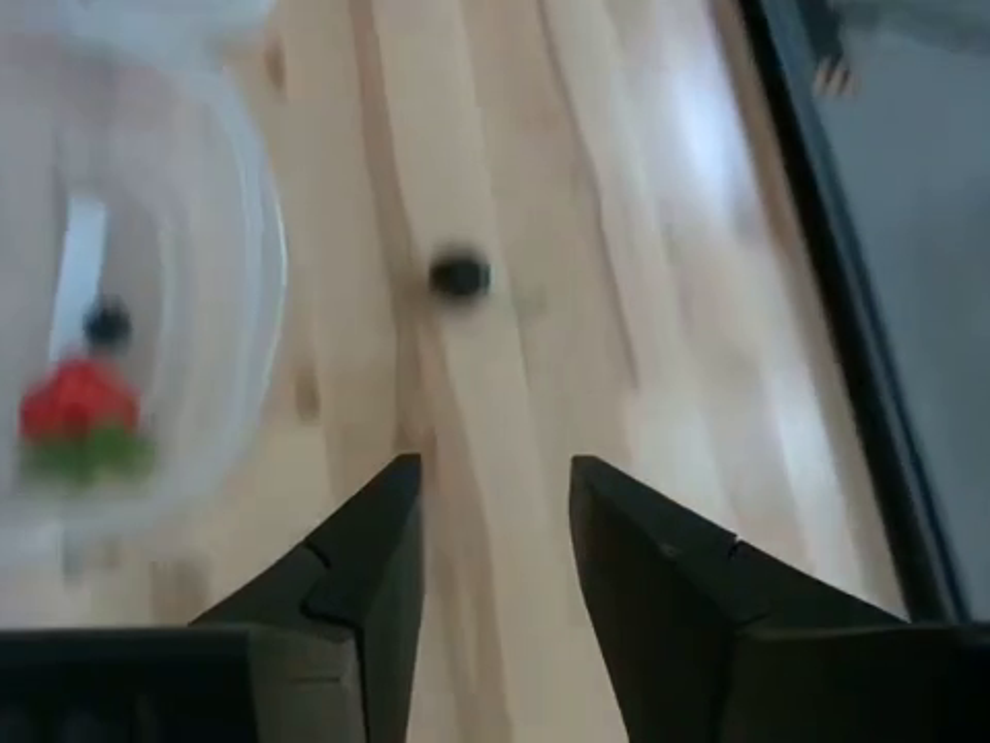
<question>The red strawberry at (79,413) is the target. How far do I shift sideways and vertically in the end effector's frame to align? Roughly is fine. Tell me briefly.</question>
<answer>It's 12 centimeters to the left and 3 centimeters down.</answer>
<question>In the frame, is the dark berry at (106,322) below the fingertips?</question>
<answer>No.</answer>
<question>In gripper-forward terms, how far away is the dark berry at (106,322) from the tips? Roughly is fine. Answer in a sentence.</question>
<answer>Counting only the direction the gripper points, the dark berry at (106,322) is ahead of the jaw tips by 13 centimeters.</answer>
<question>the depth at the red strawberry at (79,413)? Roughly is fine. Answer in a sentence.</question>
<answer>Along the camera's viewing axis, the red strawberry at (79,413) is 20 centimeters out.</answer>
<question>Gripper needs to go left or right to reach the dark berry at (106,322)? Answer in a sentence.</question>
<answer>With the gripper as reference, the dark berry at (106,322) sits to the left.</answer>
